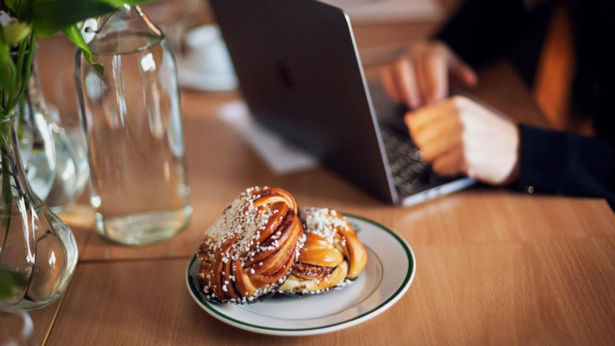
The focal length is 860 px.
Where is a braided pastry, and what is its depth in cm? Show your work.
Pixel: (250, 246)
Edges: (212, 300), (288, 193)
Size in pixels = √((288 − 212)² + (300 − 193)²) = 131 px
Actual size ≈ 11.0 cm
Depth = focal length × actual size / size in pixels = 860 × 11.0 / 131 = 72.2 cm
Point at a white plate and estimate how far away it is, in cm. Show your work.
Pixel: (330, 304)
Edges: (212, 315), (415, 265)
Size in pixels = √((415 − 212)² + (315 − 265)²) = 209 px
Actual size ≈ 18.2 cm
Depth = focal length × actual size / size in pixels = 860 × 18.2 / 209 = 74.9 cm
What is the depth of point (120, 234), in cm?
87.7
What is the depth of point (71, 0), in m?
0.648
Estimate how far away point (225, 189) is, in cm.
96.8
